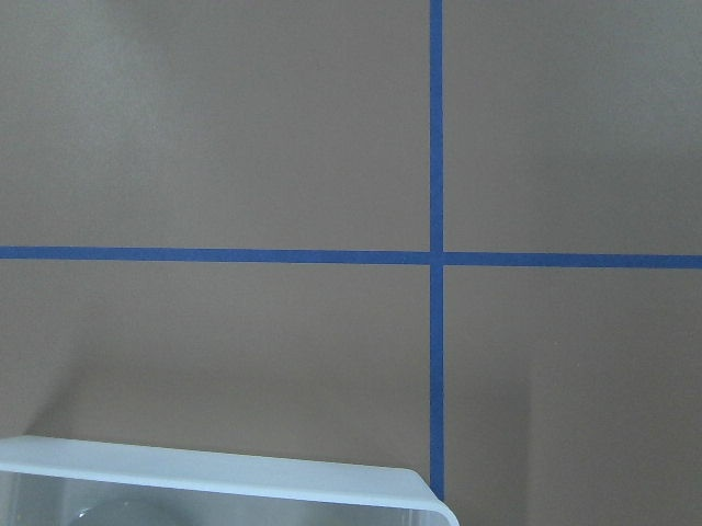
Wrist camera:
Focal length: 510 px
Less than 17 centimetres between the lens and point 432,454?
no
I want to know how far point 418,351 is from point 674,239. Measure in cm.
I'd say 20.7 centimetres.
Tell me the distance between point 51,144 and point 391,133. Measure in cm.
I'd say 27.2 centimetres.
How far does point 51,144 lie from the point of view of this shot in cm?
It's about 40.7 centimetres away.
Length of the straight line joining point 242,385 and point 556,355 in cm?
Straight line: 23.1 centimetres.
Please verify whether the lens is less than 18 centimetres from point 418,351.
no
is point 674,239 further away than 50 centimetres from cam
no
